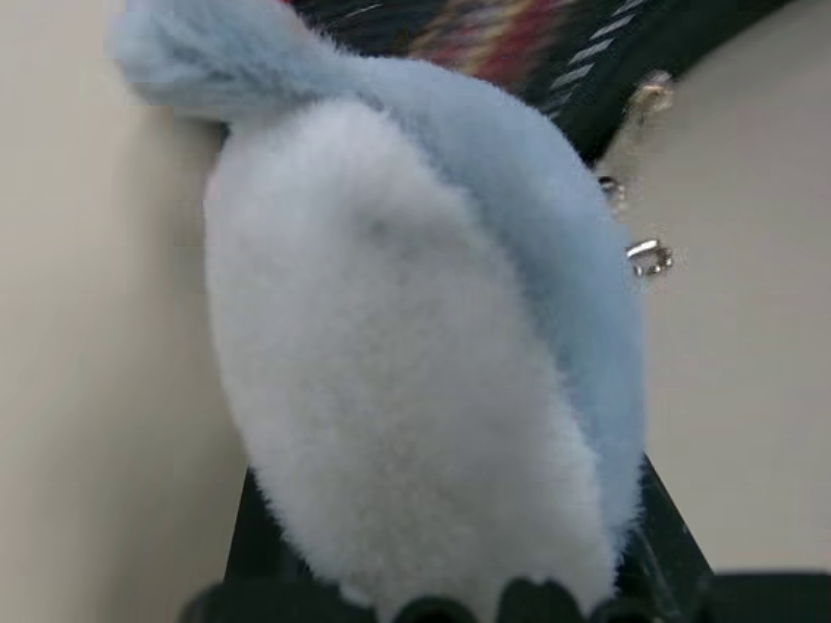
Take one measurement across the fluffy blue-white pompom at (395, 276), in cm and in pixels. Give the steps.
Physical span ≈ 5.6 cm
Opposite edges: (214, 337), (608, 206)
Span in pixels = √((608 - 214)² + (337 - 206)²) = 415 px
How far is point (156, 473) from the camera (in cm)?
13.1
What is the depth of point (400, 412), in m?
0.069
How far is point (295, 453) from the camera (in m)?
0.073
